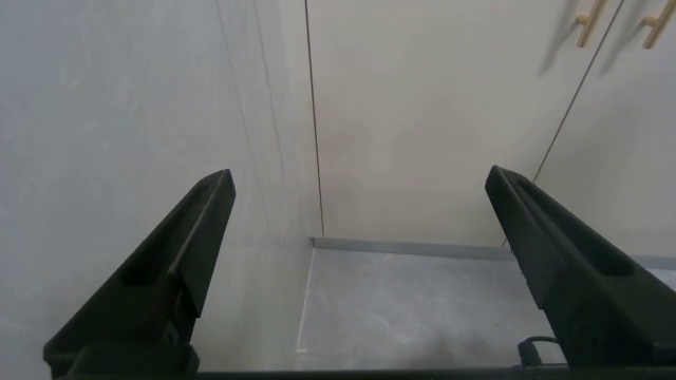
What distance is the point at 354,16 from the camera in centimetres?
43.1

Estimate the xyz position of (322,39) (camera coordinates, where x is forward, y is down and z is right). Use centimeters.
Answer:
(45.4, -20.4, -1.9)

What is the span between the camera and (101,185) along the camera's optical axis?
15.5cm

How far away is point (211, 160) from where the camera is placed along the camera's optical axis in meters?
0.262

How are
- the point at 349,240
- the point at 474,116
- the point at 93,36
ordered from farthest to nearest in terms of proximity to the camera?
the point at 349,240 → the point at 474,116 → the point at 93,36

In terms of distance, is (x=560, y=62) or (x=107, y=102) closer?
(x=107, y=102)

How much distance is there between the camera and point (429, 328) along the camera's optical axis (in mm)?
712

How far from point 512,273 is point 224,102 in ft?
2.448

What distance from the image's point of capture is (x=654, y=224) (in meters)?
0.640

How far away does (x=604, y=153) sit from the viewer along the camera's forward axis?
54.8 cm

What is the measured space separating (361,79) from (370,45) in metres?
0.048

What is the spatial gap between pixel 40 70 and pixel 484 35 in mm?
461

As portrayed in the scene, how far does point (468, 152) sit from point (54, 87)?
1.765ft

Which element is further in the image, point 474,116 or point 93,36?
point 474,116

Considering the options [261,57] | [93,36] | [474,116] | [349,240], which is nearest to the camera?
[93,36]

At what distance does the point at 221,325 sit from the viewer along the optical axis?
30.5 cm

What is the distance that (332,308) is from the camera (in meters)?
0.733

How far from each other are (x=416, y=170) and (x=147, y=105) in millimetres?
471

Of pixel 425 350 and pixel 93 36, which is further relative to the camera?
pixel 425 350

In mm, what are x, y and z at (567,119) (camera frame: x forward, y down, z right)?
(513, -112, 346)

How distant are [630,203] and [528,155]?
9.20 inches

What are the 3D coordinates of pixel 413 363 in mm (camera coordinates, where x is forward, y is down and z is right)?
(675, 332, 151)

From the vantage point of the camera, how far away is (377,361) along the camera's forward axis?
2.185 feet
